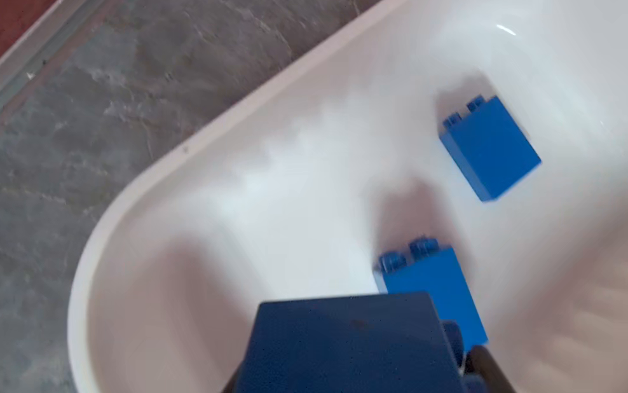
How far is it from the blue brick at (339, 344) over to the spot at (541, 43)? Roughly is fine.
=> Best guess: 8 inches.
quick q: the blue brick at (339, 344) under 1 inch from the cam? Return a boolean.
=> false
How far do you reckon the white tub at (618, 278) is from the spot at (456, 298)? Roughly is fine.
=> Close to 3 inches.
Q: distance between the spot at (18, 128) and the spot at (286, 22)? Roughly is fine.
=> Somewhere around 5 inches.
In this picture, how far from the camera is the white tub at (618, 278)? Roughly is fine.
=> 8 inches or so.
Find the depth of the spot at (627, 21). Roughly is fine.
=> 6 inches from the camera.
how far the spot at (76, 123) from the spot at (2, 358)
Roughly is fine.
=> Roughly 4 inches in a straight line.
i need the depth for the spot at (76, 123)
Roughly is fine.
=> About 8 inches from the camera.
